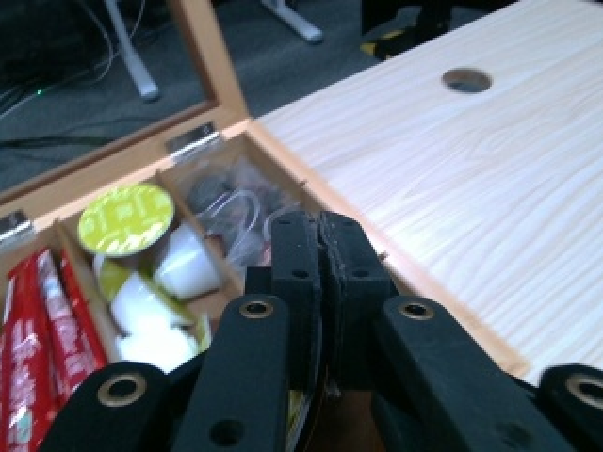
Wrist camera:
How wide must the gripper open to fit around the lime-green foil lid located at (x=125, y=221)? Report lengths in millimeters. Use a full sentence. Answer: The lime-green foil lid located at (x=125, y=221) is roughly 54mm across.
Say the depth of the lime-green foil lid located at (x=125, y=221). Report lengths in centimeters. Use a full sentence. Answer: The lime-green foil lid located at (x=125, y=221) lies at roughly 22.7cm from the camera.
